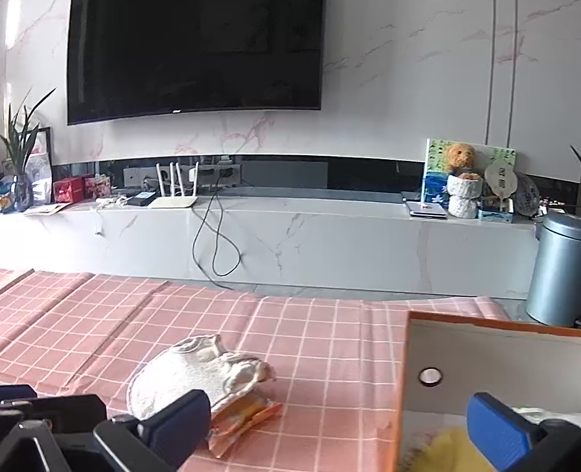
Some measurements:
Estimate the real-world distance between the spot at [147, 51] and the spot at [70, 419].
[A] 0.4 metres
[B] 1.1 metres
[C] 1.8 metres
[D] 0.7 metres
C

Tell me the distance from the camera to the spot at [147, 51].
[A] 0.6 metres
[B] 2.7 metres
[C] 1.6 metres
[D] 1.0 metres
C

Distance of the spot at [328, 111] from the lens?
[A] 1.7 metres
[B] 3.4 metres
A

Is the spot at [70, 419] nearer than 0.4 metres to the camera or not?
[A] Yes
[B] No
A

So how far away from us is the spot at [315, 192] in this picture?
[A] 1.8 metres
[B] 2.9 metres
A

Could you check if the spot at [341, 328] is closer to the camera than 0.3 metres?
[A] Yes
[B] No
B

How far back from the lens is the spot at [340, 236]?
[A] 3.2 metres
[B] 0.8 metres
[C] 1.6 metres
[D] 0.4 metres
C

